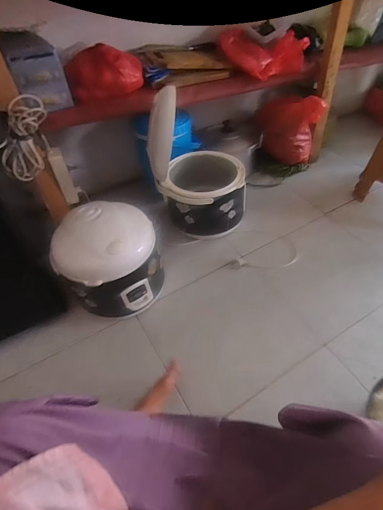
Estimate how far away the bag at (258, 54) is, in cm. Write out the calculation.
Edge pixels: (217, 43), (309, 45)
Real size ≈ 33.0 cm
Size in pixels = √((309 - 217)² + (45 - 43)²) = 92 px
Focal length ≈ 320 px
Distance from the camera = focal length · real size / size in pixels = 320 · 33.0 / 92 = 114.8 cm
